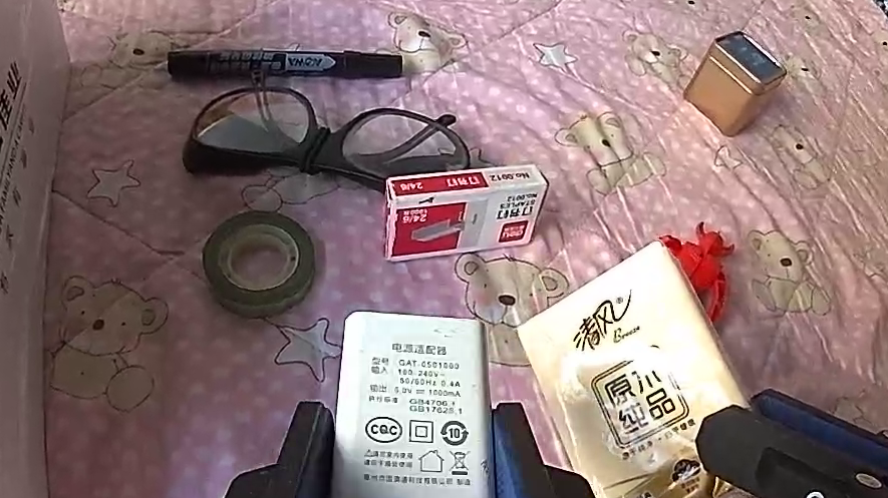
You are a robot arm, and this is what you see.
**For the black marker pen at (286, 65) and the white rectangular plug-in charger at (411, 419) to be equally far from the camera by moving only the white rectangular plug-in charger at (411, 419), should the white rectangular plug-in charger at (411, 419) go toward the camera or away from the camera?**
Away from the camera.

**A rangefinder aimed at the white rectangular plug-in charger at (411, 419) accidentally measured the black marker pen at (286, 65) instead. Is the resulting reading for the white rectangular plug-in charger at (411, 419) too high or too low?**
Too high.

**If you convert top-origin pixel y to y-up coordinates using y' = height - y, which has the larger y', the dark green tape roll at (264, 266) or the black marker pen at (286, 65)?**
The black marker pen.

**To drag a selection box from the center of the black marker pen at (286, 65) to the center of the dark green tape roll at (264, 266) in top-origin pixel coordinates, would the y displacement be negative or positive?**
Positive.

